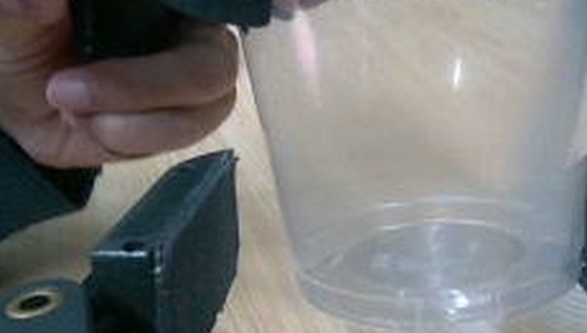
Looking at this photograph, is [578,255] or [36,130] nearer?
[578,255]

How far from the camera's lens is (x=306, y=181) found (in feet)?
0.277

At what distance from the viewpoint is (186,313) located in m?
0.084

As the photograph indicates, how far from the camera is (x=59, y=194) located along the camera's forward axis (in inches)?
9.51

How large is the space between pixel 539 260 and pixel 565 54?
0.032m

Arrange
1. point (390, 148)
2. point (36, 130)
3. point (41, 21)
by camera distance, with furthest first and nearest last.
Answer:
point (36, 130) → point (41, 21) → point (390, 148)

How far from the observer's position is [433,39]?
0.084 m

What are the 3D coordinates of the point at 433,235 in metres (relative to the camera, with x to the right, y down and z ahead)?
(0.021, 0.010, 0.081)

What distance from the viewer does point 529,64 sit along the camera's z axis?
2.91 inches

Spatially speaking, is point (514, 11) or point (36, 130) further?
point (36, 130)

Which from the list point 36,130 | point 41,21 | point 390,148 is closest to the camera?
point 390,148

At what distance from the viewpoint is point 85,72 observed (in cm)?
17.3

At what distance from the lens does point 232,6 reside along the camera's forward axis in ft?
0.241

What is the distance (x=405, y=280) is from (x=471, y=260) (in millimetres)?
10

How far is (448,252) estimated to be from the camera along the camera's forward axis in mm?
81

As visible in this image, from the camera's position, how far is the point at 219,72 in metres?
0.179

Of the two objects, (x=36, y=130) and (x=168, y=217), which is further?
(x=36, y=130)

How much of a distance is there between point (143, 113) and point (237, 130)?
21.6 cm

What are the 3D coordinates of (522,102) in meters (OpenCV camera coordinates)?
(0.033, -0.009, 0.076)

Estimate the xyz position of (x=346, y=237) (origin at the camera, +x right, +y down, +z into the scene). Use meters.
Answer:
(0.008, 0.011, 0.084)

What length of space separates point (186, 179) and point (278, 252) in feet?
0.699

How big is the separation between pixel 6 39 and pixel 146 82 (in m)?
0.042
